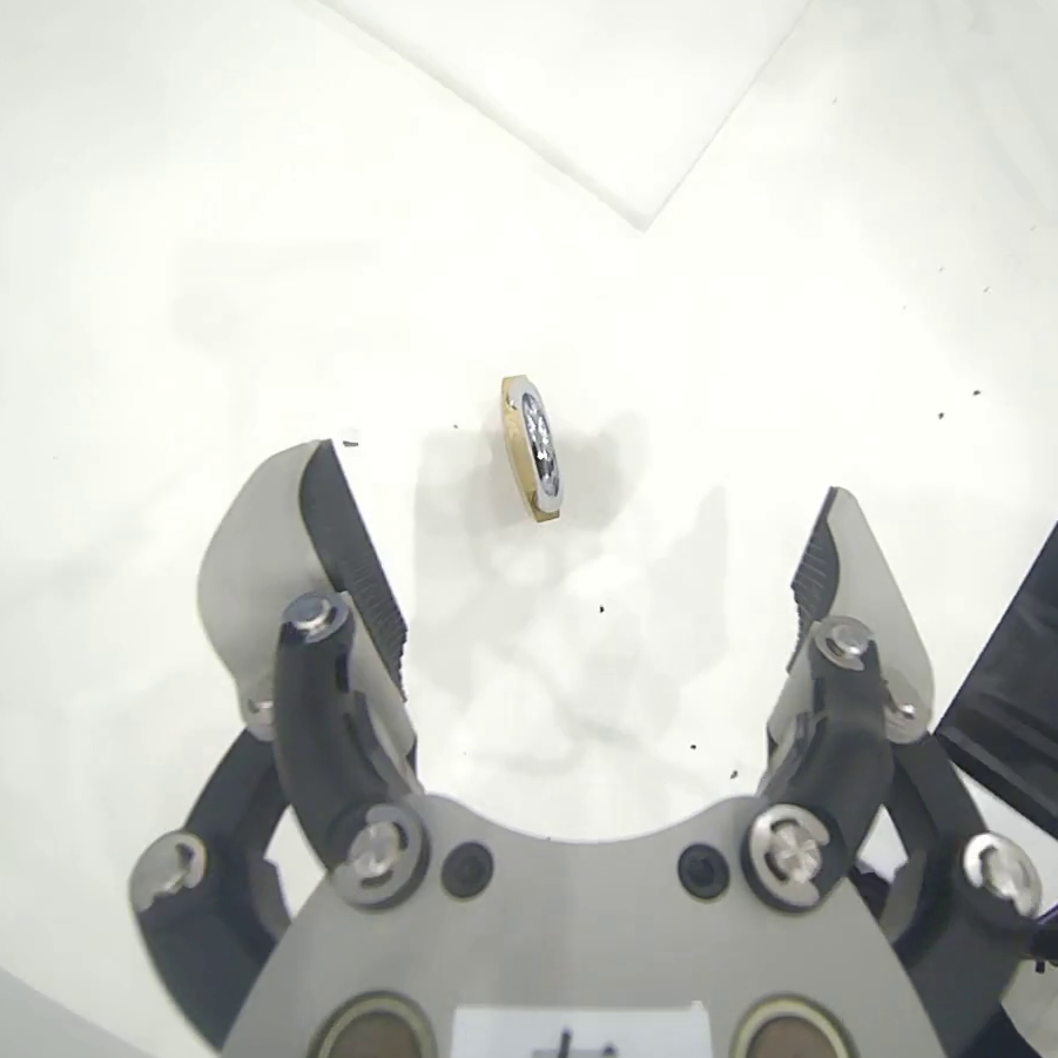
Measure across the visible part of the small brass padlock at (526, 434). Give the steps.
Physical span ≈ 4.7 cm
Edges: (512, 376), (548, 520)
Span in the image = √((548 − 512)² + (520 − 376)²) = 148 px
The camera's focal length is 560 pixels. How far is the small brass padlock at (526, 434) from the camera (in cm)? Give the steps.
Distance from the camera = focal length × physical span ÷ span in the image = 560 × 4.7 ÷ 148 = 17.8 cm
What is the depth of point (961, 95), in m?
0.232
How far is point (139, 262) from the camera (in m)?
0.179
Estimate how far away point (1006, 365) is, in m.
0.242
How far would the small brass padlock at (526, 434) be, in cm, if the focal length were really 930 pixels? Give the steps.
Distance from the camera = focal length × physical span ÷ span in the image = 930 × 4.7 ÷ 148 = 29.5 cm
